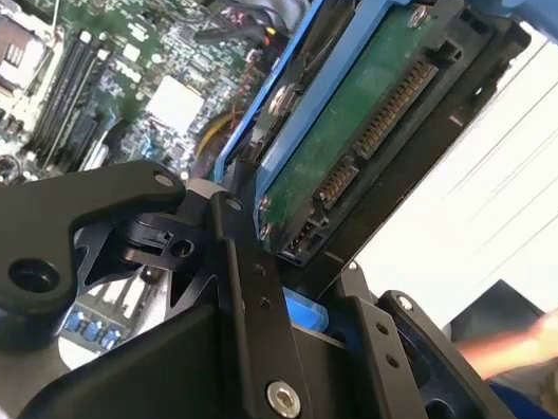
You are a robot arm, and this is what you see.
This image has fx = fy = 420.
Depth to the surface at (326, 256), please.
Looks like 11.4 cm.
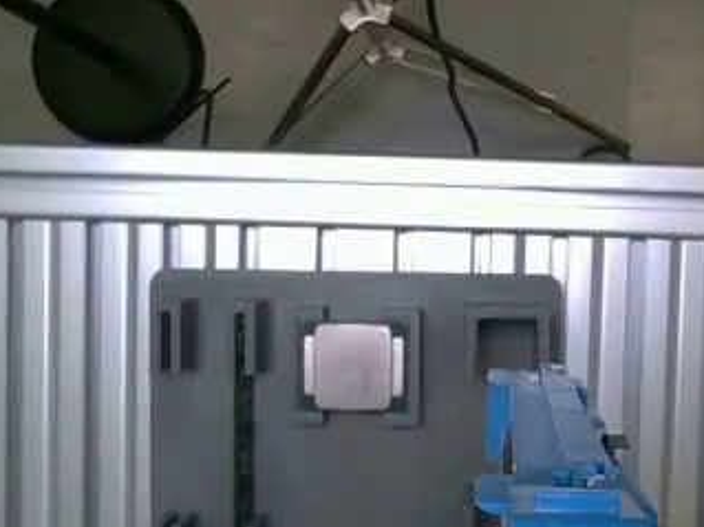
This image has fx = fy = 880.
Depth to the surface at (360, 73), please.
Looks like 126.7 cm.
